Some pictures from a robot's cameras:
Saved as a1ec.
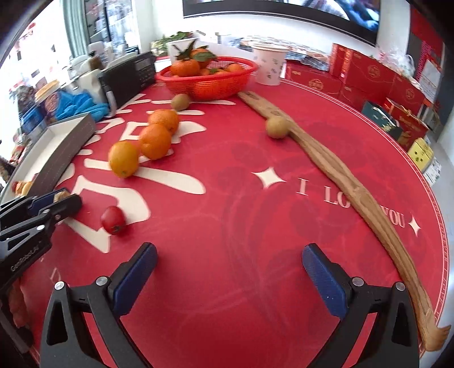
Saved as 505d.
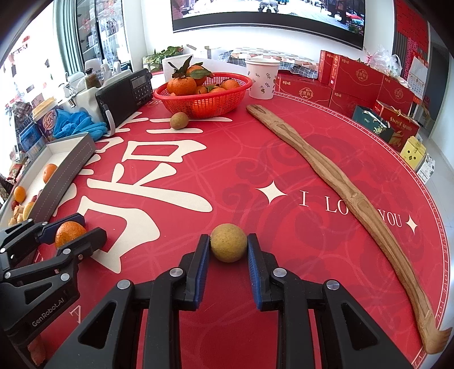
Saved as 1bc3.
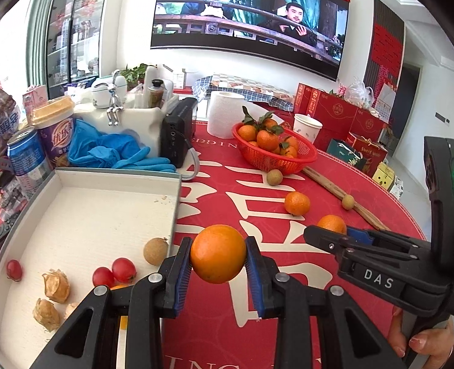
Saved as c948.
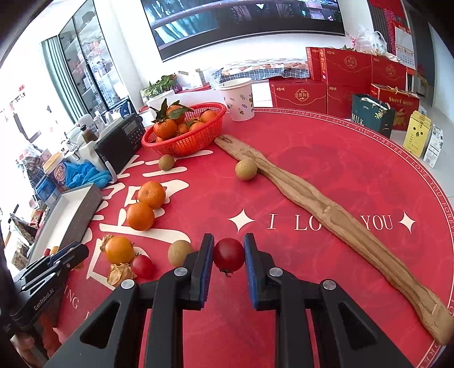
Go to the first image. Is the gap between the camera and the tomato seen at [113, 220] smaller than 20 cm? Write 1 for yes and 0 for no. 1
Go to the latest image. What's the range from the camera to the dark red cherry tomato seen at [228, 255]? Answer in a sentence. The camera is separated from the dark red cherry tomato seen at [228, 255] by 10.7 cm.
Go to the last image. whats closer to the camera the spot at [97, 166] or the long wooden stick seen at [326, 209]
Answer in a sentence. From the camera's viewpoint, the closer of the spot at [97, 166] and the long wooden stick seen at [326, 209] is the long wooden stick seen at [326, 209].
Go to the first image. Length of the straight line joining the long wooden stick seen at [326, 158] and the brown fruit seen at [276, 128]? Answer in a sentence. The distance from the long wooden stick seen at [326, 158] to the brown fruit seen at [276, 128] is 6.2 cm.
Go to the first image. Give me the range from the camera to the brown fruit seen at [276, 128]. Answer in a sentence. The brown fruit seen at [276, 128] is at a depth of 17.1 cm.
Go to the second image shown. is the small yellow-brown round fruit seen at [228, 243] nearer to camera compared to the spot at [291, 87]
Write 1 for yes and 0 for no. 1
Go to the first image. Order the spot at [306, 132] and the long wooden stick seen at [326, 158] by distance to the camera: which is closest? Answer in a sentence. The nearer to the camera, of the spot at [306, 132] and the long wooden stick seen at [326, 158], is the long wooden stick seen at [326, 158].
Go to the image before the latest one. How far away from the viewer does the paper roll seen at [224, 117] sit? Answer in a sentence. The paper roll seen at [224, 117] sits 39.5 cm from the camera.
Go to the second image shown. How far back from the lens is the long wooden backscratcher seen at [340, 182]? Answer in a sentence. The depth of the long wooden backscratcher seen at [340, 182] is 15.8 cm.
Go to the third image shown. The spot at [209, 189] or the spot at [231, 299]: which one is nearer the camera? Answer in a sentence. Of the spot at [231, 299] and the spot at [209, 189], the one nearer the lens is the spot at [231, 299].
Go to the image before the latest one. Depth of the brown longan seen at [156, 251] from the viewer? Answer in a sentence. Looking through the camera, the brown longan seen at [156, 251] is about 15.1 cm away.
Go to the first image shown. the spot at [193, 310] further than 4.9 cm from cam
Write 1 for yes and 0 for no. 1
